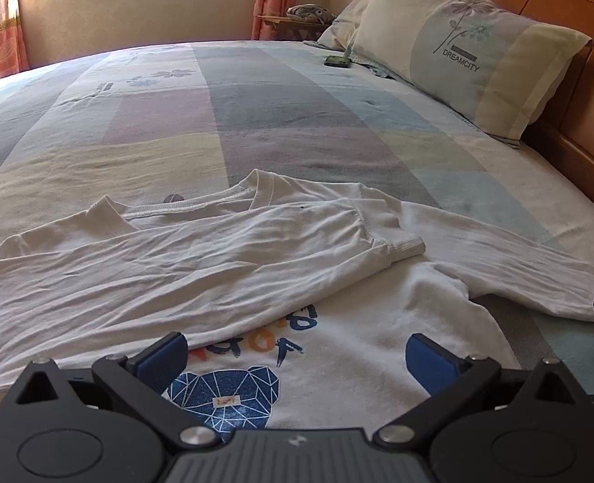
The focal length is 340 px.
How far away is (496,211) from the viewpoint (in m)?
0.401

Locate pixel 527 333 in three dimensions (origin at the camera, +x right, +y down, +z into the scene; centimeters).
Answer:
(20.9, 8.1, 24.7)

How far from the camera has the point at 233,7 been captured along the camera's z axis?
1867 millimetres

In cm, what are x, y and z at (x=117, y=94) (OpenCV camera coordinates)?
(-36.1, -30.1, 56.8)

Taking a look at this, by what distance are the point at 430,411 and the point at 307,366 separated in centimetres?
15.0

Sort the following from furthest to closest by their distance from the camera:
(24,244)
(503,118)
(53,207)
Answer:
(503,118) > (53,207) > (24,244)

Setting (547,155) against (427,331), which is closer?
(427,331)

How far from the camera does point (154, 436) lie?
0.180 feet

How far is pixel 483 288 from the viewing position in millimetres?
260

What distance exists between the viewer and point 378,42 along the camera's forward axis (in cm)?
85.7

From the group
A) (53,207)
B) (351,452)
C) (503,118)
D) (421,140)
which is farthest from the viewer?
(503,118)

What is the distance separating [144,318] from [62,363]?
69mm

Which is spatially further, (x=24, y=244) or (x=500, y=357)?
(x=24, y=244)

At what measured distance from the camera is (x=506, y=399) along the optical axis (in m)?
0.079

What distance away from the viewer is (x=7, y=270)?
22.1 cm

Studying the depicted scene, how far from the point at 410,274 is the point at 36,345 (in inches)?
11.87

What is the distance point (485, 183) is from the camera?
1.492 ft

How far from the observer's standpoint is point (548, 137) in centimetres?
62.1

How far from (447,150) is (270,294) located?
43.8 cm

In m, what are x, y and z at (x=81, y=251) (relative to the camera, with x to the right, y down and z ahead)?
(-0.190, 0.006, 0.254)

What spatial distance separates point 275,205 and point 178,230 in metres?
0.095

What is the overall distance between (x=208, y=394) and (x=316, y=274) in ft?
0.391
